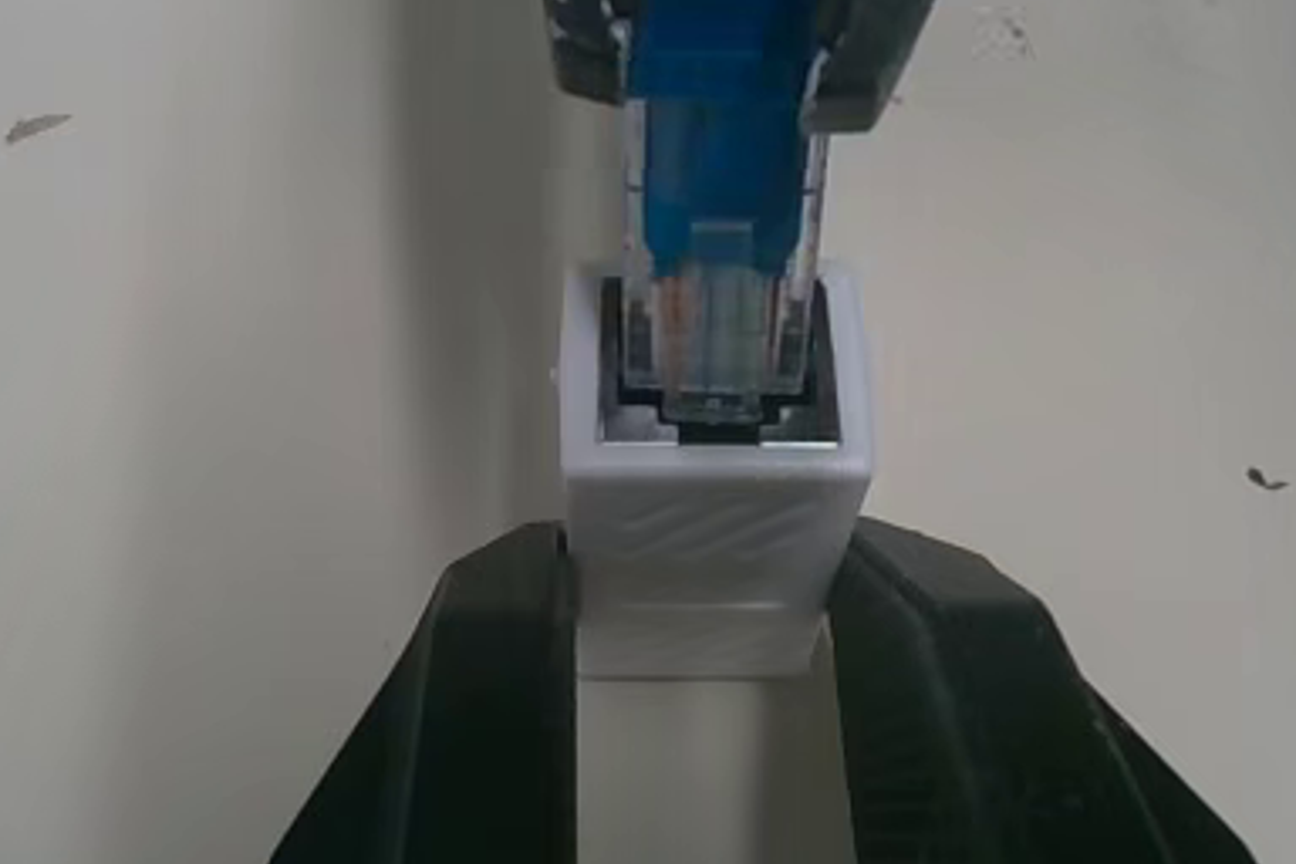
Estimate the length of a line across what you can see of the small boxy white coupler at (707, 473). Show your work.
Actual size ≈ 1.9 cm
Edges: (566, 475), (873, 471)
Size in pixels = √((873 − 566)² + (475 − 471)²) = 307 px
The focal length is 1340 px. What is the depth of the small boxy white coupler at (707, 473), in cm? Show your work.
Distance = focal length × actual size / size in pixels = 1340 × 1.9 / 307 = 8.3 cm
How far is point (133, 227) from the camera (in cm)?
13.0
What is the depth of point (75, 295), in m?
0.127
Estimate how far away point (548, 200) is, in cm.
13.2
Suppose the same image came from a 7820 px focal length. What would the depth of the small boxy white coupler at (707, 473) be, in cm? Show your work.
Distance = focal length × actual size / size in pixels = 7820 × 1.9 / 307 = 48.4 cm
